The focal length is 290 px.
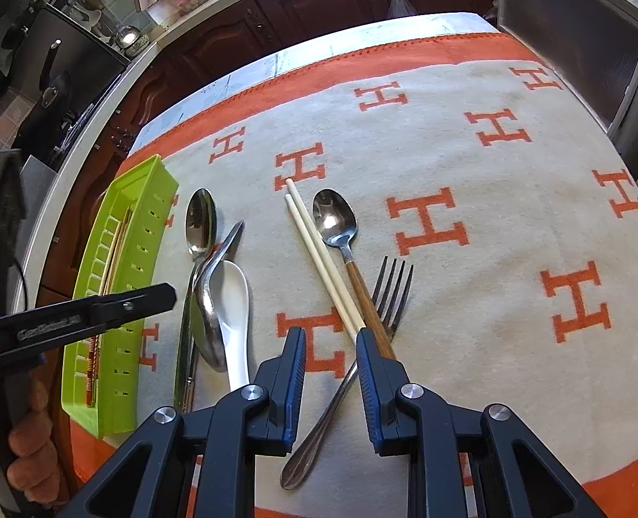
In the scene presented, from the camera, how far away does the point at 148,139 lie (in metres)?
0.43

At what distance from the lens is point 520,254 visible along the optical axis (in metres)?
0.15

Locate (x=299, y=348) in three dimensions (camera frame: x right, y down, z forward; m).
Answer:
(-0.007, 0.033, 0.102)

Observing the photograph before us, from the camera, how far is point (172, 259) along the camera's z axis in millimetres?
259

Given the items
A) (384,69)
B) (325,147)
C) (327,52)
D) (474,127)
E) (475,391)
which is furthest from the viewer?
(327,52)

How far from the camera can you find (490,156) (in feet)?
0.58

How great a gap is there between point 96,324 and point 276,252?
5.38 inches

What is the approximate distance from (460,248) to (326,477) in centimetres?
16.3

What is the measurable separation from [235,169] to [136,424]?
10.77 inches

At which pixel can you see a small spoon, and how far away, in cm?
(336,222), 19.5 cm

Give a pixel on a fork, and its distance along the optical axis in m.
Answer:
[394,318], 0.163 m

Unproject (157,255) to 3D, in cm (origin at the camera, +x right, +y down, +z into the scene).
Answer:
(-17.1, -0.5, 27.3)

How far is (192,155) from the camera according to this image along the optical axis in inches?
12.77

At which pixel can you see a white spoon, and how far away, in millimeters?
[235, 292], 204 millimeters

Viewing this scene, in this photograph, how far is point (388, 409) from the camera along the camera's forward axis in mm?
72

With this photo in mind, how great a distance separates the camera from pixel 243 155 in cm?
27.9

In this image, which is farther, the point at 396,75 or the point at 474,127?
the point at 396,75

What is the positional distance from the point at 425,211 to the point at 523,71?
22.1 cm

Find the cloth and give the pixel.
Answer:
(529, 170)

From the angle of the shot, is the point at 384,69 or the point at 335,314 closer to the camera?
the point at 335,314

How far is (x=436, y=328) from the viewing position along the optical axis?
151 millimetres
